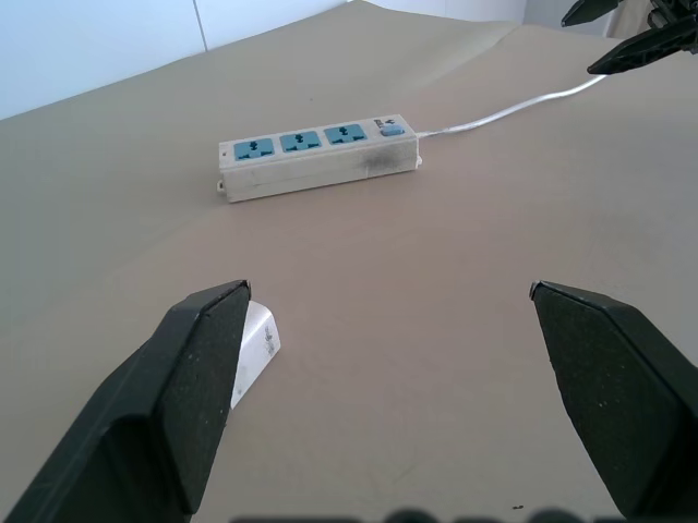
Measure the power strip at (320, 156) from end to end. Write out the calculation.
Real span ≈ 16.9 cm
Edge pixels: (221, 173), (417, 141)
Span in pixels = √((417 - 221)² + (173 - 141)²) = 199 px
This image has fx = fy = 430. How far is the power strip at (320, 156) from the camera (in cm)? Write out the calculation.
Depth = focal length × real span / span in pixels = 430 × 16.9 / 199 = 36.5 cm
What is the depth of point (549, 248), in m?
0.309
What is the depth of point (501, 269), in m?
0.296
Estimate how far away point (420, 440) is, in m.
0.214
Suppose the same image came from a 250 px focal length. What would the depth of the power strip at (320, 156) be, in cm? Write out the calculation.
Depth = focal length × real span / span in pixels = 250 × 16.9 / 199 = 21.2 cm
